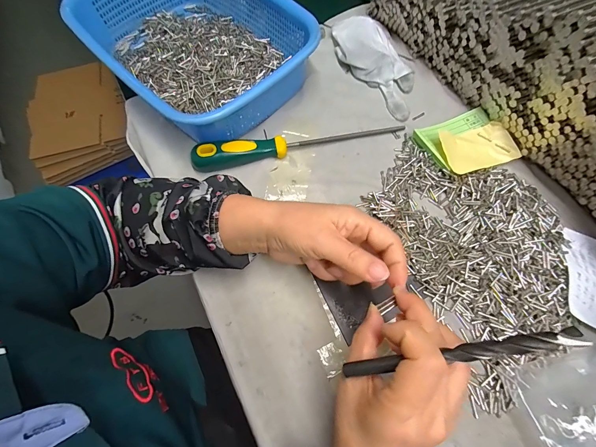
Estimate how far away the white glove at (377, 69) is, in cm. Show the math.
Endpoints: (331, 34), (410, 112)
Actual size ≈ 14.5 cm
Apparent size = √((410 − 331)² + (112 − 34)²) = 111 px
Focal length ≈ 300 px
Distance from the camera = focal length × actual size ÷ apparent size = 300 × 14.5 ÷ 111 = 39.2 cm
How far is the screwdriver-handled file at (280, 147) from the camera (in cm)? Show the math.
Endpoints: (191, 150), (403, 129)
Actual size ≈ 24.8 cm
Apparent size = √((403 − 191)² + (150 − 129)²) = 213 px
Distance from the camera = focal length × actual size ÷ apparent size = 300 × 24.8 ÷ 213 = 34.9 cm
